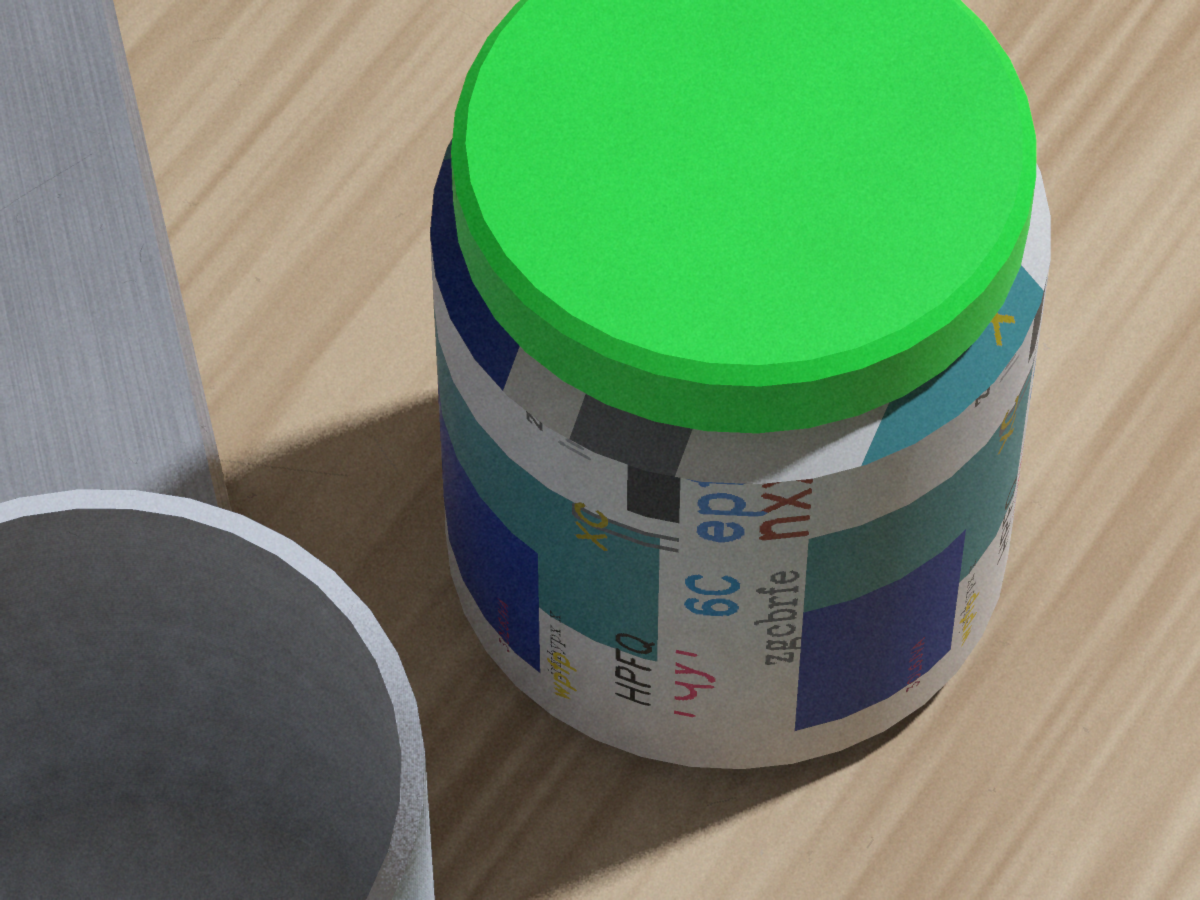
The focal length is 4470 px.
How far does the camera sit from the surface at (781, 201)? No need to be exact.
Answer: 60 centimeters
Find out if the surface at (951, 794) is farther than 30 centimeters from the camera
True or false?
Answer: true
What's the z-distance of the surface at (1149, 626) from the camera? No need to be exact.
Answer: 68 centimeters
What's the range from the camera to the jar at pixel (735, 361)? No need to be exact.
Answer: 58 centimeters
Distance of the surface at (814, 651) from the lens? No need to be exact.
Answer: 63 centimeters
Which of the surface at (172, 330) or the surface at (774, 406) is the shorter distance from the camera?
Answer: the surface at (774, 406)
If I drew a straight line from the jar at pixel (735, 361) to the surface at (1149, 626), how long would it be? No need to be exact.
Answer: 12 centimeters
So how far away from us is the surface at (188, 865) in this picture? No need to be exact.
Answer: 65 centimeters
